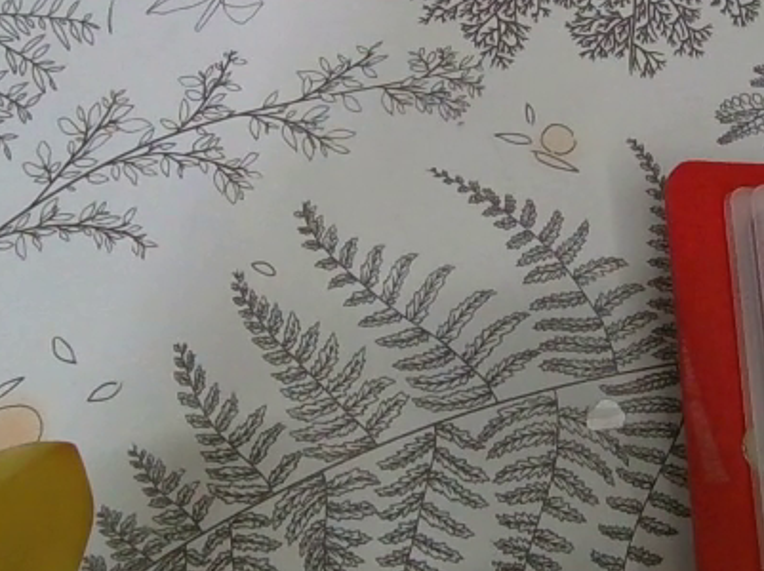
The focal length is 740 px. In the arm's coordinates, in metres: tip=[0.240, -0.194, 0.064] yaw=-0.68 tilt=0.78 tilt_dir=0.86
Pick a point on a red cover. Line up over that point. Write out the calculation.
Red cover: pixel (696, 191)
Where the gripper would land: (446, 464)
Offset right in the picture ≈ 0.049 m
Offset up in the picture ≈ 0.051 m
Picture right, in the arm's axes = (cos(yaw), sin(yaw)) = (cos(-0.68), sin(-0.68)) = (0.778, -0.629)
Picture up, in the arm's axes = (-sin(yaw), cos(yaw)) = (0.629, 0.778)
Move = offset right × picture right + offset up × picture up = 0.049 × (0.778, -0.629) + 0.051 × (0.629, 0.778) = (0.070, 0.009) m
Goal = tip + move = (0.240, -0.194) + (0.070, 0.009) = (0.310, -0.185) m
Distance to move = √(0.070² + 0.009²) = 0.071 m
Lined up to begin with (within 0.02 m)? 0.071 ≥ 0.02, so no
